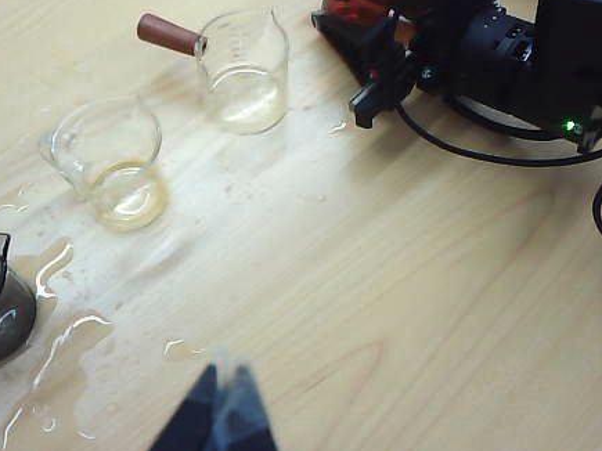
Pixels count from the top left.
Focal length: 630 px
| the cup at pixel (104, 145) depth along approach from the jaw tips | 30.1 cm |
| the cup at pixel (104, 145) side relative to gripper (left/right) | left |
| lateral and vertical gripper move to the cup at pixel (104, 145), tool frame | left: 11.4 cm; down: 12.8 cm |
